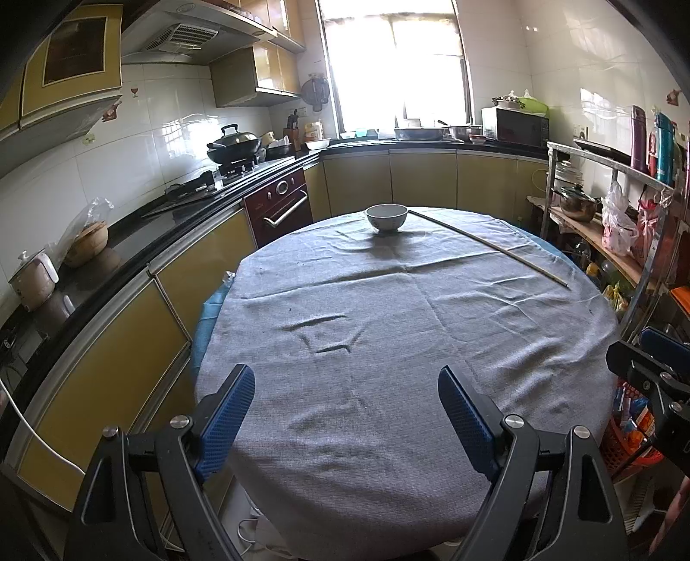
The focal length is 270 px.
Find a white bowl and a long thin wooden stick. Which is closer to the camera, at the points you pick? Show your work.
White bowl: at (384, 217), depth ≈ 65.4 cm
Long thin wooden stick: at (530, 262), depth ≈ 49.8 cm
Compare the depths: 49.8 < 65.4
Closer: long thin wooden stick
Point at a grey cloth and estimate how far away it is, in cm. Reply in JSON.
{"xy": [346, 320], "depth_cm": 43.6}
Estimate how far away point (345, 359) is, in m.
0.367
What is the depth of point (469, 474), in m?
0.209
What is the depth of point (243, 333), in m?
0.438
